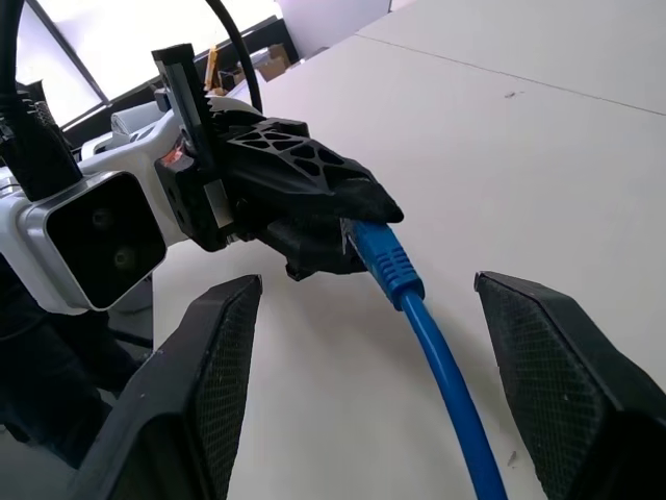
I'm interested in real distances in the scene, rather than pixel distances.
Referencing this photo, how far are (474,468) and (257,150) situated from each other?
0.354ft

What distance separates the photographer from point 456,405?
0.08 metres

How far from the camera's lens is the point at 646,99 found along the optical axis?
0.29 m

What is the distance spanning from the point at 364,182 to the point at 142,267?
9.3cm

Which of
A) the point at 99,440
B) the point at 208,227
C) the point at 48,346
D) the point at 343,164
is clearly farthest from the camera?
the point at 48,346

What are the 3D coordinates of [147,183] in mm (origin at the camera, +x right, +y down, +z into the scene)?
(-72, -27, 162)

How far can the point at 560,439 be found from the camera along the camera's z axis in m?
0.07

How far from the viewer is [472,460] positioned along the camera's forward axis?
0.07 meters

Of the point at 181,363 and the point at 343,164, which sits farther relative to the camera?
the point at 343,164

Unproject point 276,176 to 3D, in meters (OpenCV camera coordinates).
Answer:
(-0.016, -0.024, 0.132)

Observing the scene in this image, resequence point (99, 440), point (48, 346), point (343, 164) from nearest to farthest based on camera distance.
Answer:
1. point (99, 440)
2. point (343, 164)
3. point (48, 346)

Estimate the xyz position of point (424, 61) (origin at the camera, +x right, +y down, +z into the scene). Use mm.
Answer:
(118, -231, 496)

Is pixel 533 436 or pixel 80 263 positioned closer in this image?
pixel 533 436

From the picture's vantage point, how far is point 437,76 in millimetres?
451

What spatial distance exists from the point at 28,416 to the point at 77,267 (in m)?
0.96

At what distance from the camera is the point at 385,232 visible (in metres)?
0.12

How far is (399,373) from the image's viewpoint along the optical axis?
215mm

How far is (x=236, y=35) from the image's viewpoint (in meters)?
0.19

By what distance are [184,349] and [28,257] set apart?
0.10 metres

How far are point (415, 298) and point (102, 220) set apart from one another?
0.11 meters

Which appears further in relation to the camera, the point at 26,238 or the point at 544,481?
the point at 26,238

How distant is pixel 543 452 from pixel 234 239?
0.426 ft

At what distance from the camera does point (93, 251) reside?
138 mm
